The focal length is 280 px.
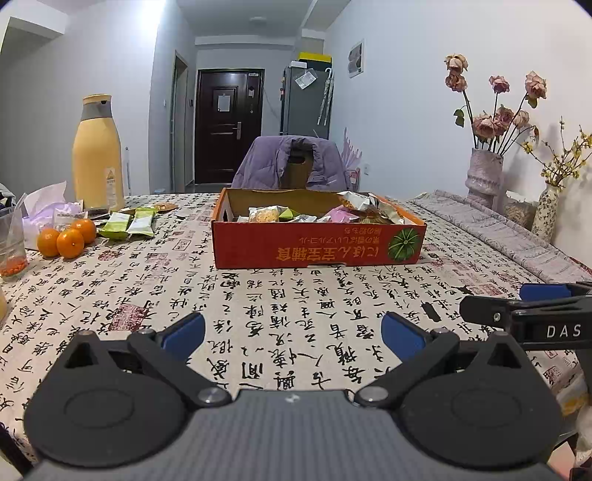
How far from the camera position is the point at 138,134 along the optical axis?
7.619 feet

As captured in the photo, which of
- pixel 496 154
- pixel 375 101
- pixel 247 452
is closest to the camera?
pixel 247 452

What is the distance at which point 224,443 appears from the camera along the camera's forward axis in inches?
1.68

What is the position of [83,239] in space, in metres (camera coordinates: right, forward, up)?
(-0.364, 0.378, 0.012)

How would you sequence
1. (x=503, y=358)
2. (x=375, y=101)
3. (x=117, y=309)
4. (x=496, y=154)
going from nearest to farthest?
(x=503, y=358) → (x=117, y=309) → (x=496, y=154) → (x=375, y=101)

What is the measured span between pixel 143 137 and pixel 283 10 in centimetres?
245.2

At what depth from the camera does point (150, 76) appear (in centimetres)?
211.0

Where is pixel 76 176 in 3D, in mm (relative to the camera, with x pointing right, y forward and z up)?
(-536, 509, 173)

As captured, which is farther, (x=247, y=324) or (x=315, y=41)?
(x=315, y=41)

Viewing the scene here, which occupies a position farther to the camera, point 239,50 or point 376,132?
point 239,50

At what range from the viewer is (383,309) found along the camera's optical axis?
1.020ft

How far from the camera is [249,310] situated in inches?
11.68

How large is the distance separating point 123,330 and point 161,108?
3227 millimetres

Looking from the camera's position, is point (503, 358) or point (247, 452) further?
point (503, 358)

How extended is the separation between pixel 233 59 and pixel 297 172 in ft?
12.925

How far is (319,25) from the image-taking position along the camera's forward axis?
111.09 inches

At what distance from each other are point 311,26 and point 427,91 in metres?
2.774

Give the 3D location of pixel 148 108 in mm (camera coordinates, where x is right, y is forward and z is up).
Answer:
(-1454, 2250, 1391)

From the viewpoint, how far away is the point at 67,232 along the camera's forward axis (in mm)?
348

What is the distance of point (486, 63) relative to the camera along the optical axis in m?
0.739

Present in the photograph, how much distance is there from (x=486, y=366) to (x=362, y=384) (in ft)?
0.545

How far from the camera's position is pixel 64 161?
7.169 ft

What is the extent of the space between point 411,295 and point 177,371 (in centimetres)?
33.6
